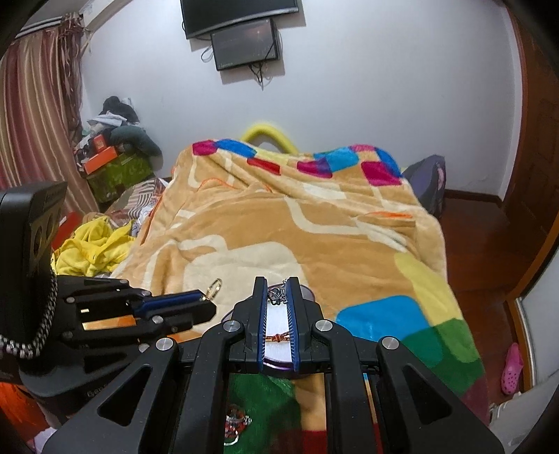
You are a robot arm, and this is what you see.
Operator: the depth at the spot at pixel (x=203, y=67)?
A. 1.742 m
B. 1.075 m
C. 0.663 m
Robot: B. 1.075 m
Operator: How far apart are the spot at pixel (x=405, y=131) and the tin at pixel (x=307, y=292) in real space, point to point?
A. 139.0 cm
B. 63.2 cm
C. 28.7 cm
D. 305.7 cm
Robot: A. 139.0 cm
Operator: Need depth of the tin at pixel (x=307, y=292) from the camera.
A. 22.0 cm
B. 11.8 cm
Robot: A. 22.0 cm
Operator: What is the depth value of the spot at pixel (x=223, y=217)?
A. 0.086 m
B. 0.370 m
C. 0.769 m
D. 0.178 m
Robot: B. 0.370 m
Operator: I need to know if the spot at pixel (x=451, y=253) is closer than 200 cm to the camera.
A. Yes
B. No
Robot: A. Yes
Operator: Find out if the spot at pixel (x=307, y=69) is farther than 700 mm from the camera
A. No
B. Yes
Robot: B. Yes
